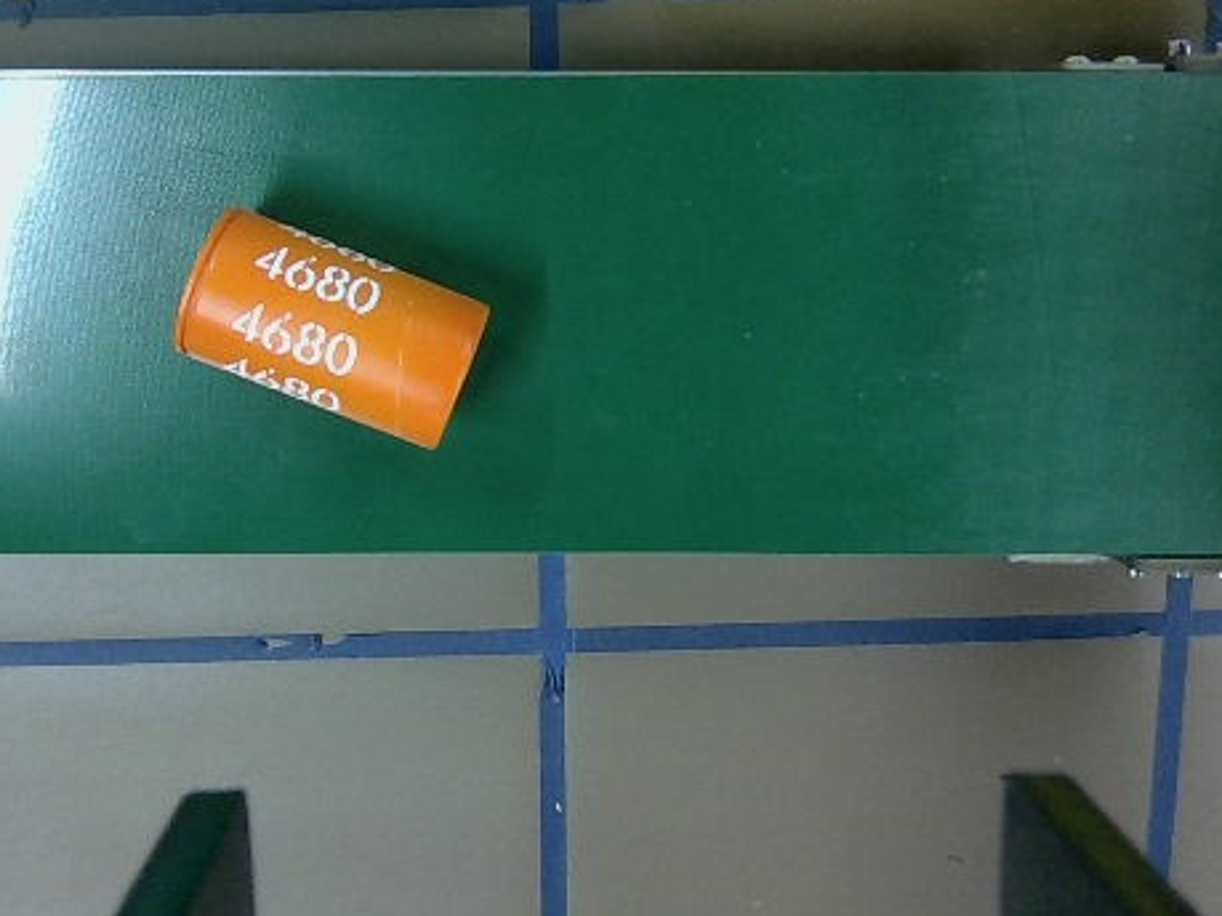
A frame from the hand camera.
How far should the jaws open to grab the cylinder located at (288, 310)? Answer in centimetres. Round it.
5 centimetres
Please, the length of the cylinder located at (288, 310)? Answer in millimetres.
82 millimetres
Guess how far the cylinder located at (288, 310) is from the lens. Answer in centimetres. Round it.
35 centimetres
